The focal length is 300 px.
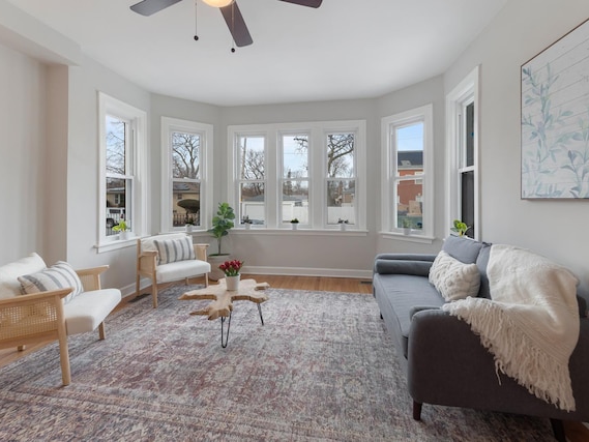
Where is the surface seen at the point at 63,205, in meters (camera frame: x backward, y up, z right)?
(-3.15, 0.16, -2.42)

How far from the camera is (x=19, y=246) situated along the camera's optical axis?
9.58ft

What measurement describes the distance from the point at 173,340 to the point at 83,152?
7.61 ft

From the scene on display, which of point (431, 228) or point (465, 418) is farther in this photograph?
point (431, 228)

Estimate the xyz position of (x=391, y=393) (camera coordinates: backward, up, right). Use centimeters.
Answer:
(-192, -109, 62)

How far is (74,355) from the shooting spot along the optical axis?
238 centimetres

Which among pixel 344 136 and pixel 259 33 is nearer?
pixel 259 33

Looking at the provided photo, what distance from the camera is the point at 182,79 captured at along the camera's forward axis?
13.1 feet

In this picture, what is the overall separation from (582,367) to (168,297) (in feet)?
12.7

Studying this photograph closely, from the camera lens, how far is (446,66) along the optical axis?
364cm

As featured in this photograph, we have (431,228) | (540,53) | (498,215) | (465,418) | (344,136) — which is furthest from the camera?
(344,136)

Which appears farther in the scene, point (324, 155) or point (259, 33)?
point (324, 155)

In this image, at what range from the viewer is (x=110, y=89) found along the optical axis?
12.2 ft

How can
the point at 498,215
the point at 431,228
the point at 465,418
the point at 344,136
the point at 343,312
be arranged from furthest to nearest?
the point at 344,136 → the point at 431,228 → the point at 343,312 → the point at 498,215 → the point at 465,418

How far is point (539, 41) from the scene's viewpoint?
82.8 inches

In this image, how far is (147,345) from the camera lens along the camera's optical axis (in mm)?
2570

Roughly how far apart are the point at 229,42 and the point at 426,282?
3.05 m

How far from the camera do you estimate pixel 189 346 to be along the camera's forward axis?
2555 millimetres

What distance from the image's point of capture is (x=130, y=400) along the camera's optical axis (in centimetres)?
185

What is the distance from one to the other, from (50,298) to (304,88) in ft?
12.4

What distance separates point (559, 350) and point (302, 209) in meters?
3.90

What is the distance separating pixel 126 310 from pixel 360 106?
4.29 meters

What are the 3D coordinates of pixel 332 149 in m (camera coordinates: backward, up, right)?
(-4.96, 1.17, 0.63)
